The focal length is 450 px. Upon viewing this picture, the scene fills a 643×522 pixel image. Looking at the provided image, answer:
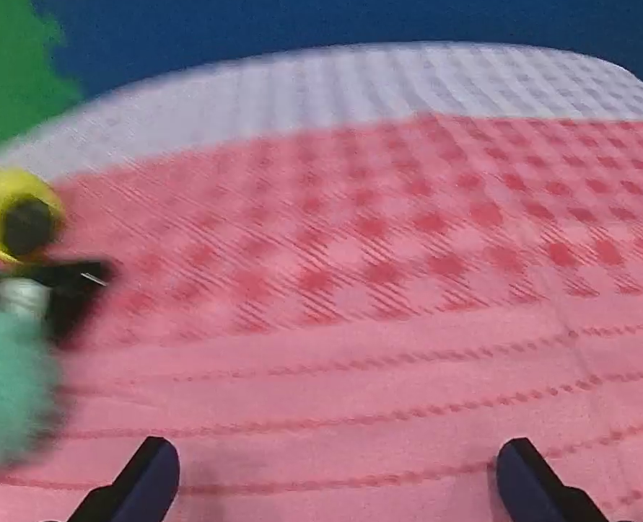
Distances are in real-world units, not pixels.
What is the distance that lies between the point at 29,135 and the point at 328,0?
1.092 feet

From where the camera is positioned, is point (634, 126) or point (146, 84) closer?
point (634, 126)

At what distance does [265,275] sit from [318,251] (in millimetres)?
24

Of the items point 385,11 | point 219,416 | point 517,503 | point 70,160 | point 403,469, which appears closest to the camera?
point 517,503

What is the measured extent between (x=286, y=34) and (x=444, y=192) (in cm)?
25.7

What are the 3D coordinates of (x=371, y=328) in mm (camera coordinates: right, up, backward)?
(17, -23, -152)

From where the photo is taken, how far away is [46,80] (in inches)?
14.71

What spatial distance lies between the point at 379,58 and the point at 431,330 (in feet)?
0.92

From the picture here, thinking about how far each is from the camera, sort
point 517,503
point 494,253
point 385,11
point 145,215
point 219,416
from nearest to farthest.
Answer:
point 517,503, point 219,416, point 494,253, point 145,215, point 385,11

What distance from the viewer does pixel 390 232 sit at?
0.19 m

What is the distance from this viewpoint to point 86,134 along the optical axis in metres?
0.34

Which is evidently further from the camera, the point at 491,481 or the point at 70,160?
the point at 70,160

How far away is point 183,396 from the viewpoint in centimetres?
14.3

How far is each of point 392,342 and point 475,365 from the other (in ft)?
0.10

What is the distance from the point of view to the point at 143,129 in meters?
0.32

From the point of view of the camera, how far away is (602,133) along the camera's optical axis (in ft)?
0.80

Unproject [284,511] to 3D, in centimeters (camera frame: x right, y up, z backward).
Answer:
(-1.1, -7.0, -11.0)

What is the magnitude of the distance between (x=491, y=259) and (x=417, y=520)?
106mm

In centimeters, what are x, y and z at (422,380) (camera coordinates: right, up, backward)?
(3.2, -3.8, -13.5)

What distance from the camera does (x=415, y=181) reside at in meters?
0.21

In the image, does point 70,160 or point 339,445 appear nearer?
point 339,445

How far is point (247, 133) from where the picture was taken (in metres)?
0.28

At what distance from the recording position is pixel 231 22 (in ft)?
1.17
